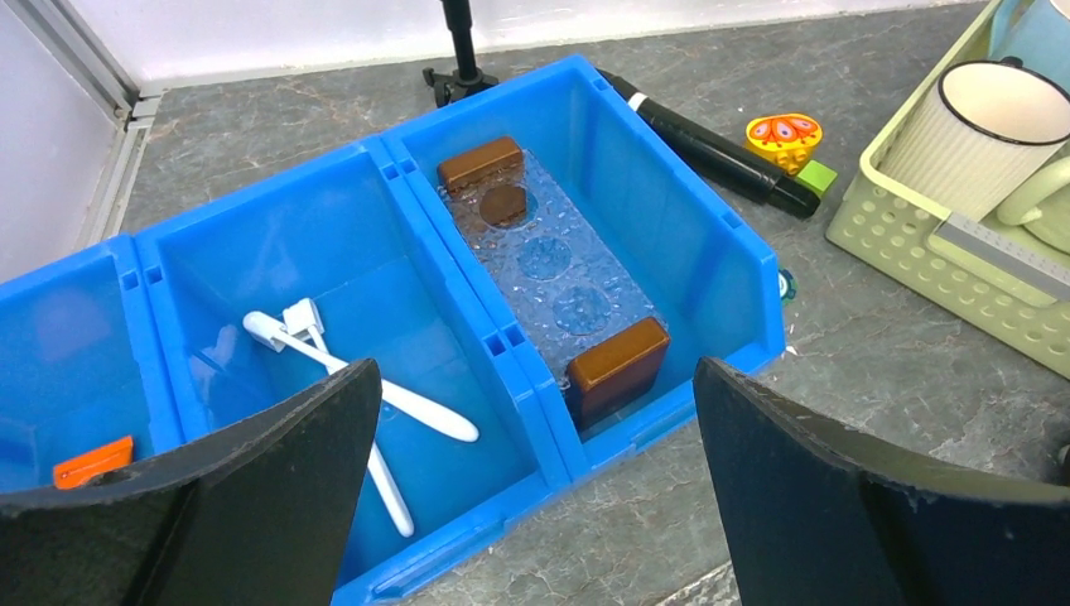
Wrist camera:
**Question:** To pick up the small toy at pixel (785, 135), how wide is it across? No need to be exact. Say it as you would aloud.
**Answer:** fifty-five millimetres

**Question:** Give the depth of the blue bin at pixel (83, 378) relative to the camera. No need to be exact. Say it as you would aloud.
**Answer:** three hundred fifty-three millimetres

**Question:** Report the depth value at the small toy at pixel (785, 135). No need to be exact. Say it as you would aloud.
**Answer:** four hundred forty-seven millimetres

